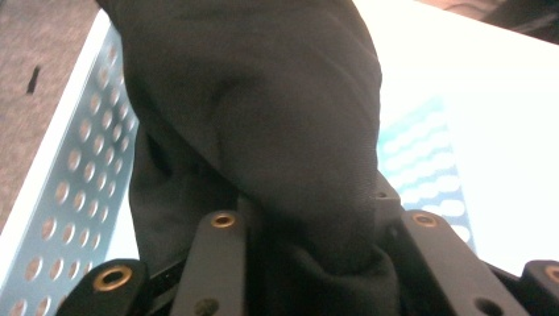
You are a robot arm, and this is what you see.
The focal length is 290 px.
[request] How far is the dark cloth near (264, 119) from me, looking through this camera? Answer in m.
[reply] 0.072 metres.
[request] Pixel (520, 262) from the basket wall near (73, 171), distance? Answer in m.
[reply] 0.340 metres.
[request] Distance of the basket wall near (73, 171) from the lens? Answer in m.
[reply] 0.127 metres.
